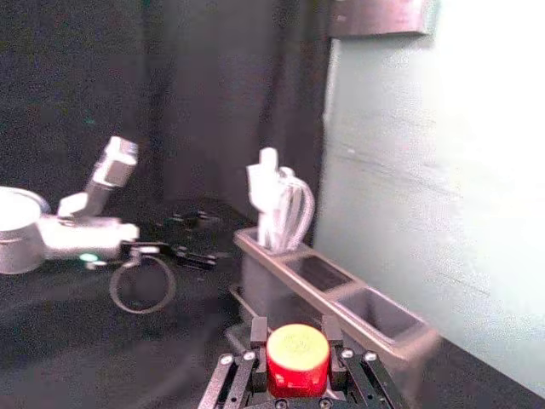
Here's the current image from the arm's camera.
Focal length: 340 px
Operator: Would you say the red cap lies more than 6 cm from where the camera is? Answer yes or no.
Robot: yes
